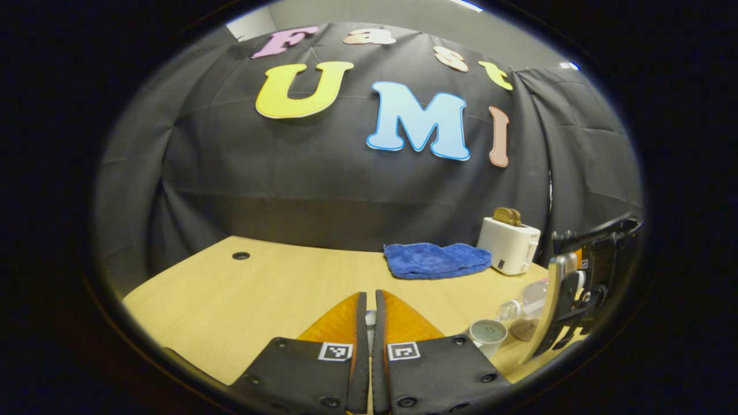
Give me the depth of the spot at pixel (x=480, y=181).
~59.6 cm
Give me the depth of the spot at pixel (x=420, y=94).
~51.6 cm
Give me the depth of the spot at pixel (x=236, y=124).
~44.2 cm
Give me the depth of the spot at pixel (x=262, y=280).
~33.5 cm
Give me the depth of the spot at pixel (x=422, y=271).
~43.2 cm
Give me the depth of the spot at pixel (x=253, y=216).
~54.2 cm
